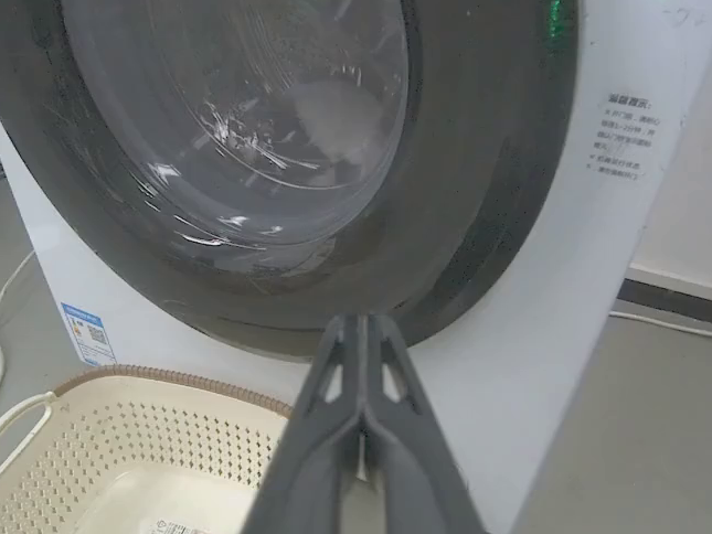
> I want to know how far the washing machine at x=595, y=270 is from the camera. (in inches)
14.1in
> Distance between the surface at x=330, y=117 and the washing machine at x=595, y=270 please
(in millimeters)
224mm
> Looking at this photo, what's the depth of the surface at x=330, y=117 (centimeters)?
42.8cm
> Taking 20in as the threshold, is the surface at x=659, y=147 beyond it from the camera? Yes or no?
no
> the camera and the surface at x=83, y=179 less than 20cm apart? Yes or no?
no
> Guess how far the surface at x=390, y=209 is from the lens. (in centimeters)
35.8cm
